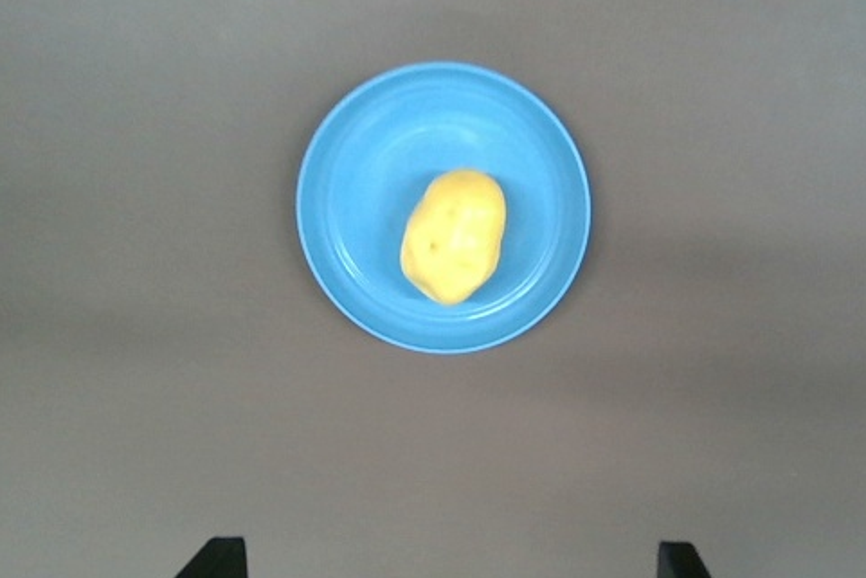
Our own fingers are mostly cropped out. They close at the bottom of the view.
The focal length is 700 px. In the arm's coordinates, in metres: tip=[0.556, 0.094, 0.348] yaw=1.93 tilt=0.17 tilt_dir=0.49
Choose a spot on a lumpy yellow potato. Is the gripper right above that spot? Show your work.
Lumpy yellow potato: pixel (451, 251)
Where the gripper would land: (472, 264)
Offset right in the image ≈ -0.014 m
Offset up in the image ≈ 0.009 m
Image right, in the arm's axes = (cos(yaw), sin(yaw)) = (cos(1.93), sin(1.93)) = (-0.352, 0.936)
Image up, in the arm's axes = (-sin(yaw), cos(yaw)) = (-0.936, -0.352)
Move = offset right × image right + offset up × image up = -0.014 × (-0.352, 0.936) + 0.009 × (-0.936, -0.352) = (-0.003, -0.016) m
New position = tip + move = (0.556, 0.094) + (-0.003, -0.016) = (0.553, 0.078) m
Distance to move = √((-0.003)² + (-0.016)²) = 0.016 m
Lined up (within 0.02 m)? 0.016 < 0.02, so yes
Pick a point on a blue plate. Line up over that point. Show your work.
Blue plate: pixel (418, 121)
Where the gripper would land: (472, 264)
Offset right in the image ≈ -0.035 m
Offset up in the image ≈ 0.089 m
Image right, in the arm's axes = (cos(yaw), sin(yaw)) = (cos(1.93), sin(1.93)) = (-0.352, 0.936)
Image up, in the arm's axes = (-sin(yaw), cos(yaw)) = (-0.936, -0.352)
Move = offset right × image right + offset up × image up = -0.035 × (-0.352, 0.936) + 0.089 × (-0.936, -0.352) = (-0.071, -0.064) m
New position = tip + move = (0.556, 0.094) + (-0.071, -0.064) = (0.485, 0.030) m
Distance to move = √((-0.071)² + (-0.064)²) = 0.096 m
Lined up before moving (within 0.02 m)? 0.096 ≥ 0.02, so no
